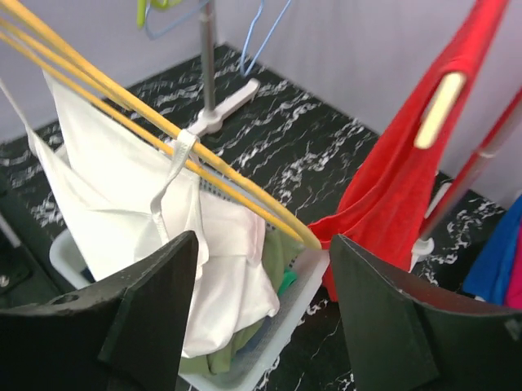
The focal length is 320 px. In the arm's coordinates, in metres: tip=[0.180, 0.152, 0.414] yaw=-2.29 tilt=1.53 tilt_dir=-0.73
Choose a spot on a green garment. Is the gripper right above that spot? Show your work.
Green garment: pixel (281, 248)
Spot straight below the gripper: (247, 367)
Error right in the picture ≈ 0.045 m
Error up in the picture ≈ 0.150 m
Picture right, in the arm's axes = (cos(yaw), sin(yaw)) = (cos(-2.29), sin(-2.29)) = (-0.659, -0.752)
Picture up, in the arm's axes = (-sin(yaw), cos(yaw)) = (0.752, -0.659)
Move = error right * picture right + error up * picture up = 0.045 * (-0.659, -0.752) + 0.150 * (0.752, -0.659) = (0.083, -0.133) m
Target = tip + move = (0.180, 0.152) + (0.083, -0.133) = (0.263, 0.019) m
Length of the move = sqrt(0.083^2 + (-0.133)^2) = 0.157 m
Lined up (within 0.02 m)? 0.157 >= 0.02, so no
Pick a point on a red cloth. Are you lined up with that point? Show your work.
Red cloth: pixel (383, 205)
Spot straight below the gripper: (247, 367)
Error right in the picture ≈ 0.142 m
Error up in the picture ≈ 0.131 m
Picture right, in the arm's axes = (cos(yaw), sin(yaw)) = (cos(-2.29), sin(-2.29)) = (-0.659, -0.752)
Picture up, in the arm's axes = (-sin(yaw), cos(yaw)) = (0.752, -0.659)
Move = error right * picture right + error up * picture up = 0.142 * (-0.659, -0.752) + 0.131 * (0.752, -0.659) = (0.005, -0.193) m
Target = tip + move = (0.180, 0.152) + (0.005, -0.193) = (0.185, -0.041) m
Length of the move = sqrt(0.005^2 + (-0.193)^2) = 0.193 m
Lined up (within 0.02 m)? 0.193 >= 0.02, so no
